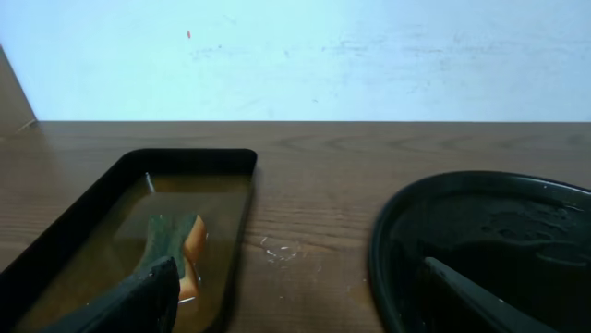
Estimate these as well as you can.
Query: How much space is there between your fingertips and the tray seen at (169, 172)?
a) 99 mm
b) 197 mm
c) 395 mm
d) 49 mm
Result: c
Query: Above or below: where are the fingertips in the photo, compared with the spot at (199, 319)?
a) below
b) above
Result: b
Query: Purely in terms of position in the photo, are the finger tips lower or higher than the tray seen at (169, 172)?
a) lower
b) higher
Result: a
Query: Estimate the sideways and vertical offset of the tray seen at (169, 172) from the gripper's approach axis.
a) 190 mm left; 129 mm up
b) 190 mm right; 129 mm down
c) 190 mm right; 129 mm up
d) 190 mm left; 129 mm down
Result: d
